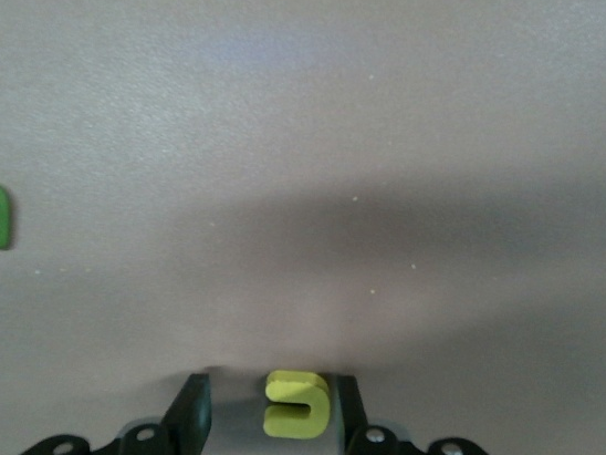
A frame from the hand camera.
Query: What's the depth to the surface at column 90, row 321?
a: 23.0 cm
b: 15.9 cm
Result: b
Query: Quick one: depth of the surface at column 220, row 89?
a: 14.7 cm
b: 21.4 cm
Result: a
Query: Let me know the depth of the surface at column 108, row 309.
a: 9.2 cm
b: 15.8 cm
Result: b
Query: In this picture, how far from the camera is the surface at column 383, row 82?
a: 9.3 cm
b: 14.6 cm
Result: b
